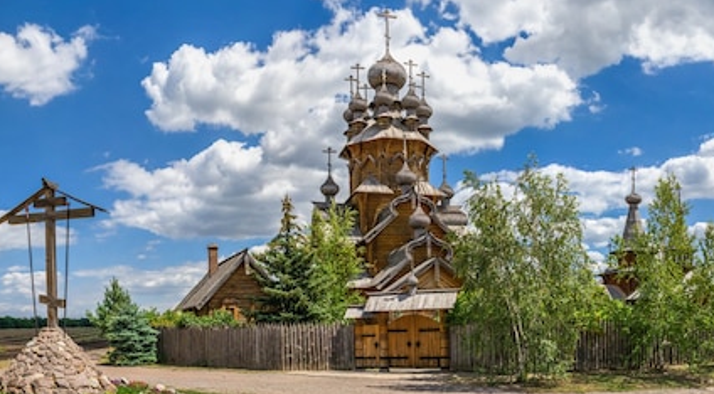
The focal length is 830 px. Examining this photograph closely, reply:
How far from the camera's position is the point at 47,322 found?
803 inches

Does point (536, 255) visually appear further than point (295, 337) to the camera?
No

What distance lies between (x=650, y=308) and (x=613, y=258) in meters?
3.17

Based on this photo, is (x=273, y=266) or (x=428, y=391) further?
(x=273, y=266)

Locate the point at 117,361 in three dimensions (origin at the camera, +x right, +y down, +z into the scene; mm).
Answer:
(-11036, 7549, 38028)

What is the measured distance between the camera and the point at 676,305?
2865cm

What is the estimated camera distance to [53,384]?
19.0 m

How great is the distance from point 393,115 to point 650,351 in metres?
31.3

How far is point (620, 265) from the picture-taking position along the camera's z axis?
34401mm

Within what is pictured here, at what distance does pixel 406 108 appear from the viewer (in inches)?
2346

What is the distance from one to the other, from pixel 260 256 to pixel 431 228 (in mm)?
13236

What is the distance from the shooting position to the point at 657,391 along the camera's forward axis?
24.5m

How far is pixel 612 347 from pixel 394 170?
26746 mm

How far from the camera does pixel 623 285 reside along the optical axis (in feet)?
175

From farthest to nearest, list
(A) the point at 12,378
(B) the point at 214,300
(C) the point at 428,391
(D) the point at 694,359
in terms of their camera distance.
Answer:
1. (B) the point at 214,300
2. (D) the point at 694,359
3. (C) the point at 428,391
4. (A) the point at 12,378

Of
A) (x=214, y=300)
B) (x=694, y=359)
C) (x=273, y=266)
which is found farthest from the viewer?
(x=214, y=300)

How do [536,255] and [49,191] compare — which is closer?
[49,191]

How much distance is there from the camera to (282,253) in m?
37.1

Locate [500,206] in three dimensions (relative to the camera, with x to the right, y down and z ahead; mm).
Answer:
(4534, 289, 26255)

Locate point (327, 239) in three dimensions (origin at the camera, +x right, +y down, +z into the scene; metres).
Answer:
(-1.65, 2.40, 46.41)

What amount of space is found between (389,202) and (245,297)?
1187cm

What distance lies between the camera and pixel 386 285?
43.2m

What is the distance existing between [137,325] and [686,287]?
77.7ft
